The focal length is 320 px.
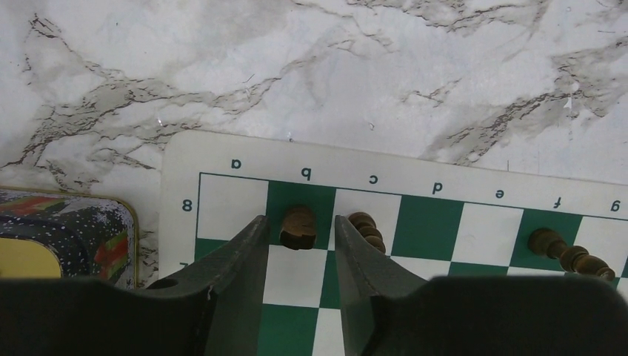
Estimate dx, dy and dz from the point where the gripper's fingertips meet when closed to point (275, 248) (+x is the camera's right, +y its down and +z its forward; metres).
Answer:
(-0.016, 0.019, 0.033)

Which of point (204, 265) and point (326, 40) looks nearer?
point (204, 265)

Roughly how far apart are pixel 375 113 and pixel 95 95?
0.144 meters

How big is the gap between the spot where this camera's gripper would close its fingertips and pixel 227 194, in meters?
0.050

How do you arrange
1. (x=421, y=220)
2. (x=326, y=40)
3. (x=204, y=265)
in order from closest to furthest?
(x=204, y=265), (x=326, y=40), (x=421, y=220)

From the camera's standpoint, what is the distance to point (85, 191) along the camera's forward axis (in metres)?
0.171

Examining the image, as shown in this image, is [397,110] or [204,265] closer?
[204,265]

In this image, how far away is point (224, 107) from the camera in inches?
6.56

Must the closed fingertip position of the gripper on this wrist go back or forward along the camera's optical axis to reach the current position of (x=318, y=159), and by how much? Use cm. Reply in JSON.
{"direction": "forward", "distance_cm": 2.4}

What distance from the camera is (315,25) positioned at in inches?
6.35

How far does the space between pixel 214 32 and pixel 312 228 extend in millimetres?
108

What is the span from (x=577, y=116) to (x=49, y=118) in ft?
0.930

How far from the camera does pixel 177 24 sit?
158mm

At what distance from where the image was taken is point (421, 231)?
185mm

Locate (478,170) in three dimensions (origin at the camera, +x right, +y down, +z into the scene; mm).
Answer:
(90, -6, 179)

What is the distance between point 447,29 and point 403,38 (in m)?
0.024

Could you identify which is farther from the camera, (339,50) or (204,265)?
(339,50)

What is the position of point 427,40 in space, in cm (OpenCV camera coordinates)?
(5.8, -7.3, 16.6)

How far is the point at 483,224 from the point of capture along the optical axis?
18.6cm

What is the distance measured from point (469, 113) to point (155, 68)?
16.7cm

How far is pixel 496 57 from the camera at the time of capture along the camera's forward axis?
0.556 ft

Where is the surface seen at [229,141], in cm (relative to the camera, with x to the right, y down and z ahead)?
(-4.6, -2.1, 16.9)

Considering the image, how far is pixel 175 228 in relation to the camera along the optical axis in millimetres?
176

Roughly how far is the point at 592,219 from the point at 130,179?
266mm

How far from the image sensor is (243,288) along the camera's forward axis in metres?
0.092

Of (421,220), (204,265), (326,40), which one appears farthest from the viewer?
(421,220)

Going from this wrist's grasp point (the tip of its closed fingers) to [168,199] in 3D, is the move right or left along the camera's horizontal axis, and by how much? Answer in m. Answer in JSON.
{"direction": "left", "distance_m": 0.073}
